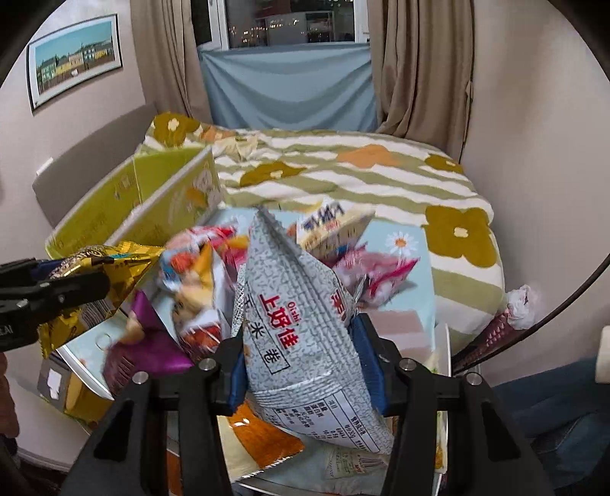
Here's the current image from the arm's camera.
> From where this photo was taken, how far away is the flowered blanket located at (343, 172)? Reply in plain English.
From the lens, the flowered blanket located at (343, 172) is about 825 mm away.
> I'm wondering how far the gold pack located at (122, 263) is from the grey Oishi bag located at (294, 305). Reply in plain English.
From the grey Oishi bag located at (294, 305) to the gold pack located at (122, 263) it is 153 mm.
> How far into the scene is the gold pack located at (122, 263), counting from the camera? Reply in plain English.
The gold pack located at (122, 263) is at a depth of 141 mm.
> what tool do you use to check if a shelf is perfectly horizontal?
a spirit level
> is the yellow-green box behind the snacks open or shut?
open at the top
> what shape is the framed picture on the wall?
it's a rectangle, wider than it is tall.
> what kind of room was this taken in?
it looks like a bedroom, with a bed by a curtained window.
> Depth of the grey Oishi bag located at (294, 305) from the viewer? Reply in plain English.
Relative to the camera, the grey Oishi bag located at (294, 305) sits at a depth of 76 mm.
